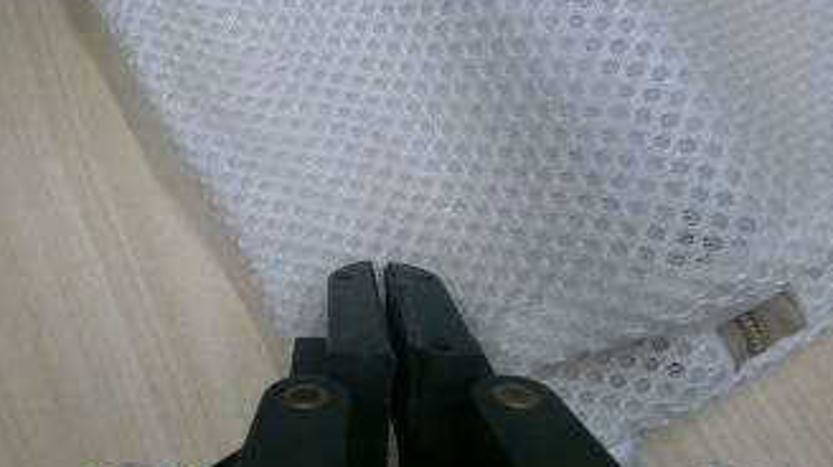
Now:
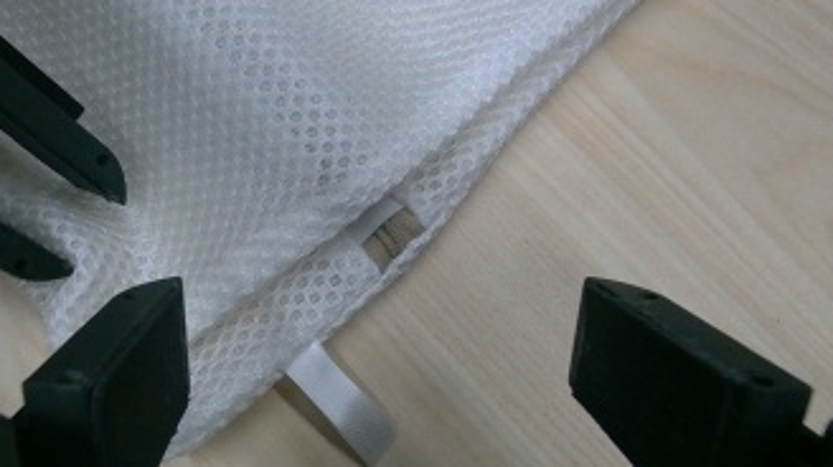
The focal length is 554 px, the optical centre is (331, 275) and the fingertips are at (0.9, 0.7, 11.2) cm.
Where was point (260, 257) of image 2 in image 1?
[591, 326]
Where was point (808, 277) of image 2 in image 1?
out of view
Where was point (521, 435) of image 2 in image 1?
out of view
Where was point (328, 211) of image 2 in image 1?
[709, 289]
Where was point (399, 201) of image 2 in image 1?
[783, 287]
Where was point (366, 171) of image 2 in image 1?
[776, 244]
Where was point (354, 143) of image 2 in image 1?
[763, 202]
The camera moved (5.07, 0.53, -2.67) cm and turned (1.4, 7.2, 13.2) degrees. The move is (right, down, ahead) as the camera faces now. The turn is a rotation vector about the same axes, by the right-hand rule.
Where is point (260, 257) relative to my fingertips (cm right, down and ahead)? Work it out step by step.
Match in image 1: (591, 326)
Lens distortion: small
With the camera's turn undone = (591, 326) rotated by (-1.4, -7.2, -13.2) degrees = (517, 287)
Shift in x = 517 - 260 = 257 px
Pixels from centre = 517 - 331 = 186 px
Depth = (focal length * move right - pixels from centre * move ahead) / shift = (554 * 5.07 - 186 * (-2.67)) / 257 = (2808.78 - (-496.62)) / 257 = 3305.4 / 257 = 12.9 cm
Right of the camera = (x - centre x) * depth / focal length = (260 - 331) * 12.9 / 554 = -1.7 cm
Down from the camera = (y - centre y) * depth / focal length = (257 - 275) * 12.9 / 554 = -0.4 cm
Offset = (right, down, depth) - fingertips = (-1.7, -0.4, 12.9) - (0.9, 0.7, 11.2) = (-2.6, -1.1, 1.7) cm
Between the fingers? no
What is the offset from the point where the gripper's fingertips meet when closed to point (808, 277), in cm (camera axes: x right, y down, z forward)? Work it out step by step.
Match in image 1: out of view, so can't triangulate
Depth ~ 14.3 cm
Right of the camera ~ 12.5 cm
Down from the camera ~ 0.1 cm
Offset = (right, down, depth) - fingertips = (12.5, 0.1, 14.3) - (0.9, 0.7, 11.2) = (11.6, -0.6, 3.1) cm
Between the fingers? no
